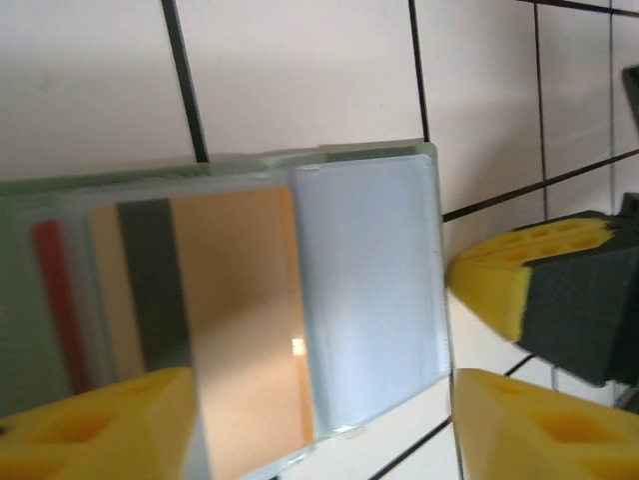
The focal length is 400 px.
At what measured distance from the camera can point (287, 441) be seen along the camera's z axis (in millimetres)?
129

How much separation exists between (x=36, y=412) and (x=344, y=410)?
0.099 metres

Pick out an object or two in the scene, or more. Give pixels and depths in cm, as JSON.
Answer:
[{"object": "tan card", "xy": [241, 301], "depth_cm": 11.5}]

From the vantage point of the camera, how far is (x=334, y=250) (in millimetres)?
135

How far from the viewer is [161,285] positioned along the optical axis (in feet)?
0.338

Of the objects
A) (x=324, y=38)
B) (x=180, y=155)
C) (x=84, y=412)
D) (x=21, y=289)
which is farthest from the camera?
(x=324, y=38)

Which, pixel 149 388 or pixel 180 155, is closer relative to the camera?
pixel 149 388

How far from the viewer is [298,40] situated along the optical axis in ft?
0.431

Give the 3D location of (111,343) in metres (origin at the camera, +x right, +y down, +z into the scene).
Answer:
(-0.052, 0.026, 0.099)

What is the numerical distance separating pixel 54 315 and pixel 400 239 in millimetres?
115

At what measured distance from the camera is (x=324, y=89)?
13.9 cm

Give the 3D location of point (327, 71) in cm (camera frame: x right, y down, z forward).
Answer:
(0.4, -6.0, 13.9)

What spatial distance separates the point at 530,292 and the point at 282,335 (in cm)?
9.7

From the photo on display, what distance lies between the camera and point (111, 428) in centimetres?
6.5

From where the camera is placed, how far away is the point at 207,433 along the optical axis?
113 millimetres

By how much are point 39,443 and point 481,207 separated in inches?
7.55

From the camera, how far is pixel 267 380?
12.2cm

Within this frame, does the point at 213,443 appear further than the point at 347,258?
No
